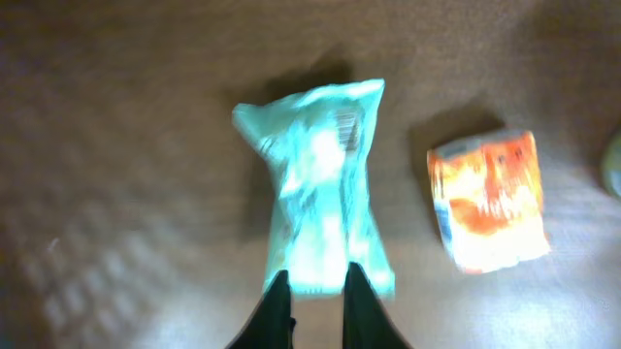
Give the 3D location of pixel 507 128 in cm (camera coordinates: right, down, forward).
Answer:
(11.8, -2.8, 18.7)

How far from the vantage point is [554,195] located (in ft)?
0.64

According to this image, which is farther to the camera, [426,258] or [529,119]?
[426,258]

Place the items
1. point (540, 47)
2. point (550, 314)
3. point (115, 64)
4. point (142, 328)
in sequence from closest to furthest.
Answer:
point (540, 47), point (115, 64), point (550, 314), point (142, 328)

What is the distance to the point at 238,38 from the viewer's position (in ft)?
0.61

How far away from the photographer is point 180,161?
21.0 cm

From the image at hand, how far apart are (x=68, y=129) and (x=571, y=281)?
35.5cm

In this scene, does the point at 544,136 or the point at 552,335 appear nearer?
the point at 544,136

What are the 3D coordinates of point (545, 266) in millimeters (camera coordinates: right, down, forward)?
(158, 61, 210)

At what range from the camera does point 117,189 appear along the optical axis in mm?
219

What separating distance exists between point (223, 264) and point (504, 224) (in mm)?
184

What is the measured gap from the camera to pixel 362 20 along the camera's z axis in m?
0.18

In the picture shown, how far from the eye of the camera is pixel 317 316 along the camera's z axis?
23.6 cm

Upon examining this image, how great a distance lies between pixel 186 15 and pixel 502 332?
0.30 m

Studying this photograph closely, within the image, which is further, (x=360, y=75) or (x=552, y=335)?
(x=552, y=335)

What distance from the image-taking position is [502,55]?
0.18 m

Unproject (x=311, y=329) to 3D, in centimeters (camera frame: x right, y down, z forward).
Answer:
(0.1, 11.8, 24.0)

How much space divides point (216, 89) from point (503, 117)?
6.85 inches

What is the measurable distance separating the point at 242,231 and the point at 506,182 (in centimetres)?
16.7

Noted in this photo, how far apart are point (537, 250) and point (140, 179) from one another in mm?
254

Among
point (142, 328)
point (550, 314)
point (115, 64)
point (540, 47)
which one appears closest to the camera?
point (540, 47)

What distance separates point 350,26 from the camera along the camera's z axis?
17.9 cm

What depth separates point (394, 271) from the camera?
0.722 ft
